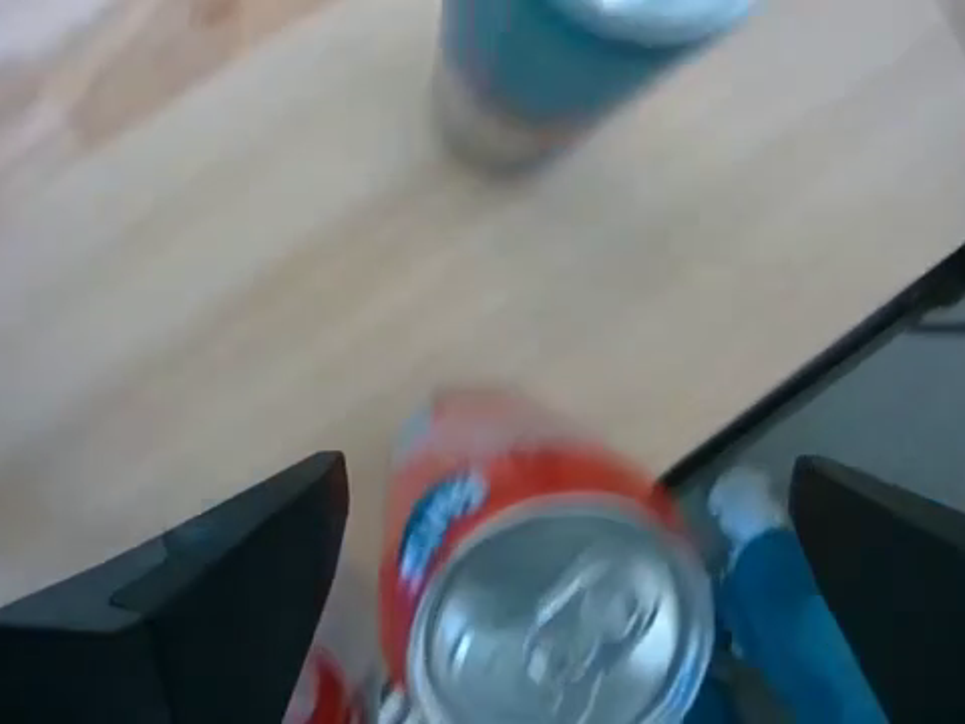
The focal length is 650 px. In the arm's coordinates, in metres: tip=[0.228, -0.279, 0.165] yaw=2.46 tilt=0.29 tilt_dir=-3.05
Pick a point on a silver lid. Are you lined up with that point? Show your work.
Silver lid: pixel (557, 606)
Where the gripper would land: (572, 481)
Offset right in the image ~ -0.003 m
Offset up in the image ~ -0.022 m
Image right, in the arm's axes = (cos(yaw), sin(yaw)) = (cos(2.46), sin(2.46)) = (-0.777, 0.630)
Image up, in the arm's axes = (-sin(yaw), cos(yaw)) = (-0.630, -0.777)
Move = offset right * image right + offset up * image up = -0.003 * (-0.777, 0.630) + (-0.022) * (-0.630, -0.777) = (0.016, 0.015) m
Target = tip + move = (0.228, -0.279) + (0.016, 0.015) = (0.244, -0.264) m
Length of the move = sqrt(0.016**2 + 0.015**2) = 0.022 m
Lined up (within 0.02 m)? 0.022 >= 0.02, so no
